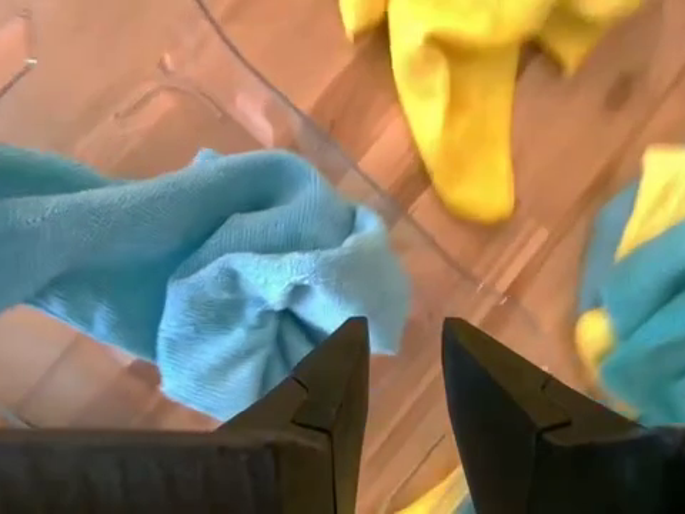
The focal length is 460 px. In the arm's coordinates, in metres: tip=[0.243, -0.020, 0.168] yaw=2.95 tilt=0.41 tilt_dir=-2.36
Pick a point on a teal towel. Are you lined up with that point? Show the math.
Teal towel: pixel (194, 271)
Going straight down, the gripper lands at: (344, 303)
Offset right in the picture: about -0.066 m
Offset up in the picture: about 0.013 m
Picture right, in the arm's axes = (cos(yaw), sin(yaw)) = (cos(2.95), sin(2.95)) = (-0.982, 0.190)
Picture up, in the arm's axes = (-sin(yaw), cos(yaw)) = (-0.190, -0.982)
Move = offset right * picture right + offset up * picture up = -0.066 * (-0.982, 0.190) + 0.013 * (-0.190, -0.982) = (0.062, -0.025) m
Target = tip + move = (0.243, -0.020) + (0.062, -0.025) = (0.305, -0.045) m
Length of the move = sqrt(0.062^2 + (-0.025)^2) = 0.067 m
Lined up (within 0.02 m)? 0.067 >= 0.02, so no
